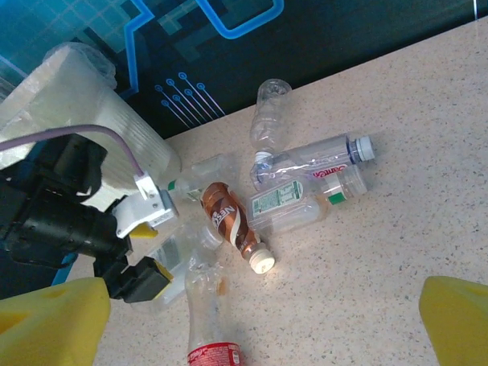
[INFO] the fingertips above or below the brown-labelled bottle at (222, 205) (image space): Below.
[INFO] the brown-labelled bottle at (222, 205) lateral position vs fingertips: Left: 5.7 cm.
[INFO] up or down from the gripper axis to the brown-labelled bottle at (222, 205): Down.
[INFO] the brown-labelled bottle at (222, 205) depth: 47.3 cm.
